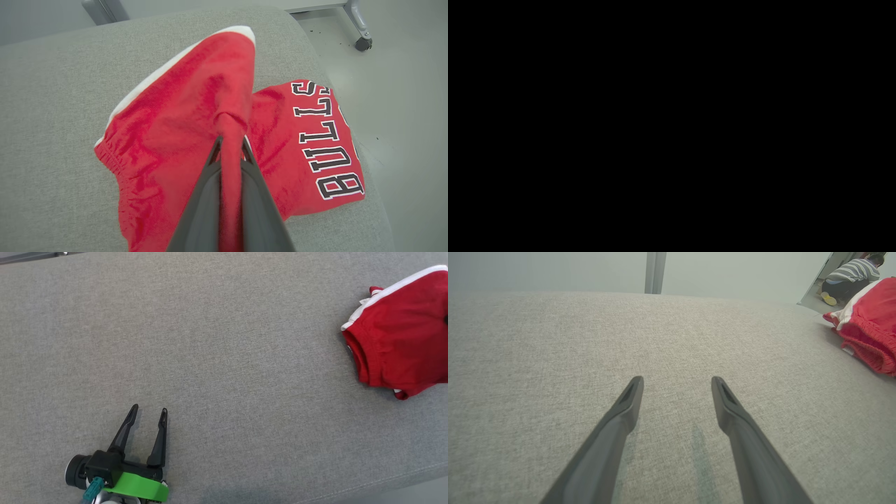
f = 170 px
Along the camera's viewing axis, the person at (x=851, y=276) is 1746 millimeters out.
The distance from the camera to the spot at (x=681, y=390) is 143 millimeters.
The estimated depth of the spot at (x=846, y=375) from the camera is 218 millimeters.
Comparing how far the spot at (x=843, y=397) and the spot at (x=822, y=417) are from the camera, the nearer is the spot at (x=822, y=417).
